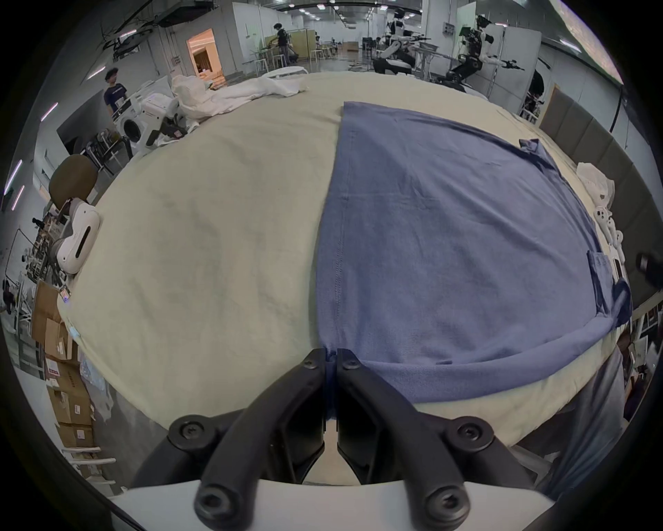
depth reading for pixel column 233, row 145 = 26.0 centimetres
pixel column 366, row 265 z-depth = 15.0 centimetres
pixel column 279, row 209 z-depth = 18.2 centimetres
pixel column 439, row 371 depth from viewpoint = 11.4 centimetres
